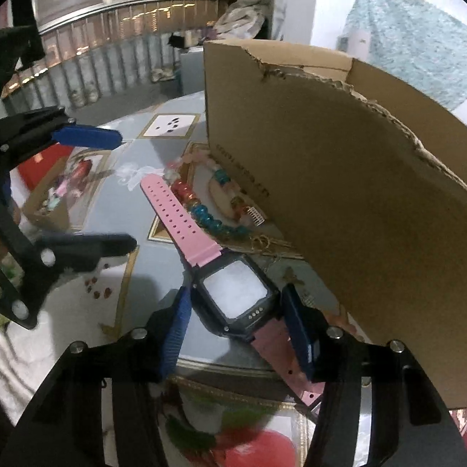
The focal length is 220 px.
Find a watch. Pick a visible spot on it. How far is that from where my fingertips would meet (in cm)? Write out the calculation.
Where the fingertips would meet: at (236, 298), depth ~ 12.9 cm
Watch: at (234, 297), depth ~ 11.3 cm
Ahead = object depth - fingertip depth = 11.3 - 12.9 = -1.6 cm
Right of the fingertips ~ -0.1 cm
Down from the fingertips ~ -0.5 cm
Straight-line distance = sqrt(ahead**2 + right**2 + down**2) = sqrt((-1.6)**2 + (-0.1)**2 + (-0.5)**2) = 1.7 cm
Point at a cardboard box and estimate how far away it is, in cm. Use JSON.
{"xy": [385, 192], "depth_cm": 6.7}
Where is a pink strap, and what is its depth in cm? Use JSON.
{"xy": [198, 248], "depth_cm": 14.0}
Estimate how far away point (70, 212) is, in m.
0.170
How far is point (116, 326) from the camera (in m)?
0.118
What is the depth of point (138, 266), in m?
0.139
